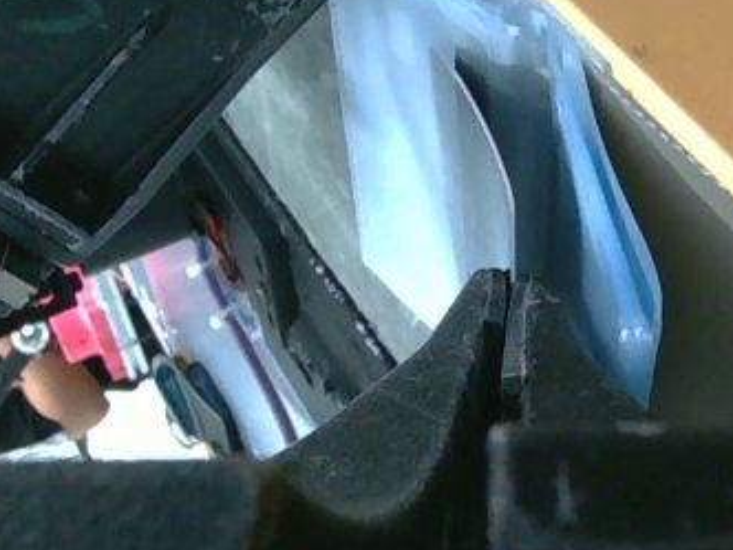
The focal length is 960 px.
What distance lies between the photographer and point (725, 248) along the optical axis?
0.135 metres

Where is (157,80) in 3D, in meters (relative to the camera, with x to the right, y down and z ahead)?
(-0.046, -0.044, 0.225)

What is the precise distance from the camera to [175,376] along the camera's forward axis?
2.844 feet

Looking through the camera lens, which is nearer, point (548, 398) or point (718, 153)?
point (718, 153)

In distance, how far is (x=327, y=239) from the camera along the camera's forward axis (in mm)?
341

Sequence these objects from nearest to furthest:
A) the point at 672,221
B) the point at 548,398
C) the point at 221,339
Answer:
the point at 548,398
the point at 672,221
the point at 221,339

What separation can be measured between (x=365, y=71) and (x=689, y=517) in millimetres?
191

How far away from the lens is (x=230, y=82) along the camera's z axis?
0.229 meters

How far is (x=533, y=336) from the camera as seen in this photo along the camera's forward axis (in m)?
0.114

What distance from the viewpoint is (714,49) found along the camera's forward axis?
0.224 feet

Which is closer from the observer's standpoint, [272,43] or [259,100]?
[272,43]

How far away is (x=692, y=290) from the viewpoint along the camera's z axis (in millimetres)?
148

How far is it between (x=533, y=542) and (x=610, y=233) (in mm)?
120

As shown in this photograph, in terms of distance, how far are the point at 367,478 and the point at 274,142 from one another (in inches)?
11.13

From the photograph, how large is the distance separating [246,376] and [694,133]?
0.590m

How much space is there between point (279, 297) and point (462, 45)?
9.73 inches

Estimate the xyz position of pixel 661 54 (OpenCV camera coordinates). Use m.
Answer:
(0.022, -0.016, 0.068)

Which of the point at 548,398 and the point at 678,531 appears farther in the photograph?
the point at 548,398

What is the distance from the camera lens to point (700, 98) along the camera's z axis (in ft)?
0.213

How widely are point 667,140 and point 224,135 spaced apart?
0.307 meters

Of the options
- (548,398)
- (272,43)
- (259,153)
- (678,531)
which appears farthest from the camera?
(259,153)

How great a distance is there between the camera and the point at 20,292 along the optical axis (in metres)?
0.224

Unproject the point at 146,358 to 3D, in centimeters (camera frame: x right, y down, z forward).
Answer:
(-33.1, 12.5, 160.6)
